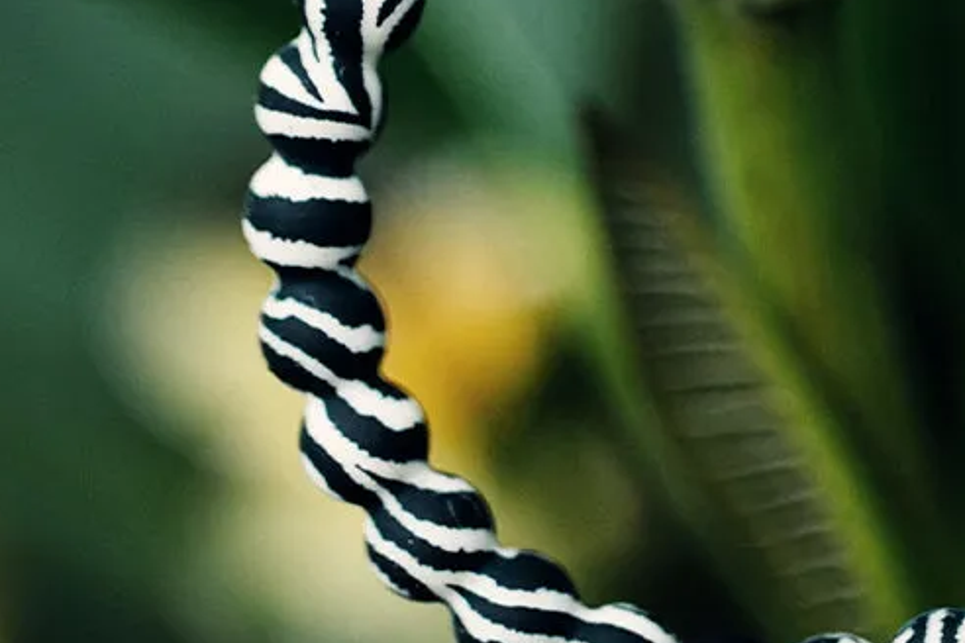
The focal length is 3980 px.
> How far back from the lens is the green leaf at (734, 414)? No need to be exact. Say it as you would aloud.
Twenty-eight centimetres.
> Looking at this photo, what's the depth of the zebra striped bracelet at (457, 518)? No need to be exact. Say it as you would aloud.
Twenty-five centimetres.
> Using depth, how far is the green leaf at (734, 414) from the zebra striped bracelet at (457, 518)? No need to be exact. Say it as you would aloud.
Four centimetres.
> If you stretched a string from the spot at (771, 438) straight to the spot at (777, 32), how long would it be? No need to be exact. Say it as you would aloud.
Four centimetres.
> What's the camera's distance to the spot at (789, 322)? No need to be exact. Say it as you would aloud.
Twenty-seven centimetres.
